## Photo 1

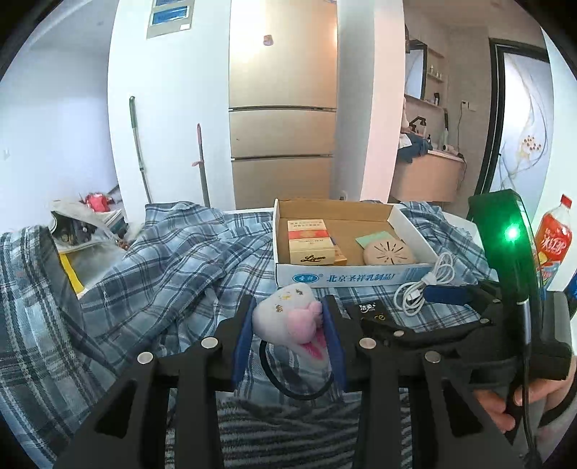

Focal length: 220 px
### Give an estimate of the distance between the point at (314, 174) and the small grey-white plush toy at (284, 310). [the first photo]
approximately 1100 millimeters

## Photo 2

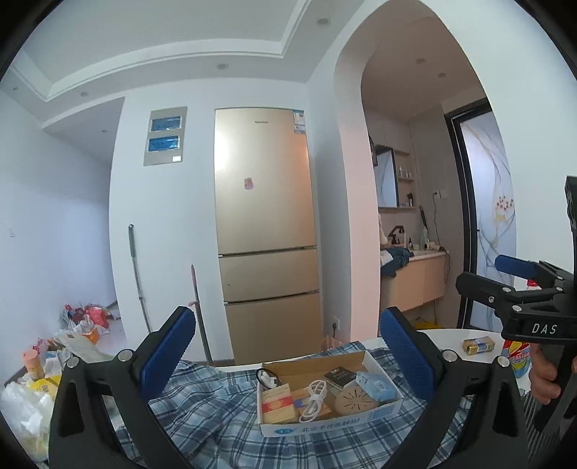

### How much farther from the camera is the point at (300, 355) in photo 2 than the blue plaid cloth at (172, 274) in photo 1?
950 millimeters

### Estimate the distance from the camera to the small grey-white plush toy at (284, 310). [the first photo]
approximately 108 millimeters

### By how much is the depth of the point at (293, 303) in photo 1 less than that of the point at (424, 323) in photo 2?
1835 millimeters

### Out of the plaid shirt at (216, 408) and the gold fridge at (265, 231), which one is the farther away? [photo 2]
the gold fridge

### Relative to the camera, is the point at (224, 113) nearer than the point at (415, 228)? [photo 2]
yes

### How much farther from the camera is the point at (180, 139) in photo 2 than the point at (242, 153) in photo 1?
457 millimeters

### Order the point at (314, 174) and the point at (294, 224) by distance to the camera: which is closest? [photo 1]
the point at (294, 224)

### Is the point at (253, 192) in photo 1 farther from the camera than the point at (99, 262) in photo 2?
no

